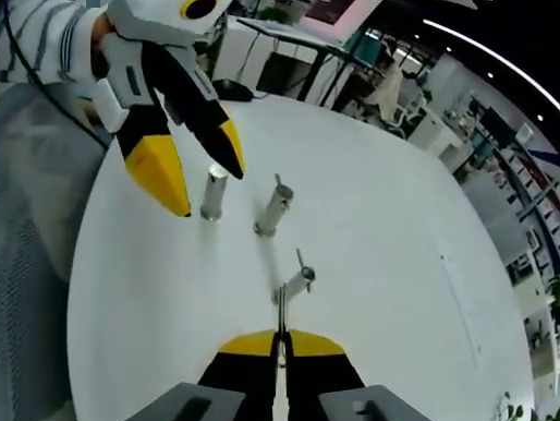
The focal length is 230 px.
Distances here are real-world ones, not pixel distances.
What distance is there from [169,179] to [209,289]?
0.128 meters

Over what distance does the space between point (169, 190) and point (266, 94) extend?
0.511 meters

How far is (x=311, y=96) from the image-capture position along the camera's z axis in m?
1.941

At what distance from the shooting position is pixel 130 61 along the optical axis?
97 millimetres

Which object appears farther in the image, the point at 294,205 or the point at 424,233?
the point at 424,233

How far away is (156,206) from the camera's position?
23.3 centimetres

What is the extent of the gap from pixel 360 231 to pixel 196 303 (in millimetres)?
247

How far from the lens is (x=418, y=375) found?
20.2cm

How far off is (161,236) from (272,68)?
2.430 meters

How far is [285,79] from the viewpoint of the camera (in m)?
2.144

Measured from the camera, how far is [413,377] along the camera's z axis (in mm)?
198

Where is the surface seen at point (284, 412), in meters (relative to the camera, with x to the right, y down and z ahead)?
(0.005, 0.175, 0.144)

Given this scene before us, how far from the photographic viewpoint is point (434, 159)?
32.77 inches

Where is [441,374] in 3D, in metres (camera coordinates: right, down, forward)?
(0.243, 0.234, 0.210)

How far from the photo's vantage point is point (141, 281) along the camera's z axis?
0.580ft

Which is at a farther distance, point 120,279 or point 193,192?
point 193,192

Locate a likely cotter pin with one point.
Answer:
(283, 308)

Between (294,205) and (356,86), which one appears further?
(356,86)
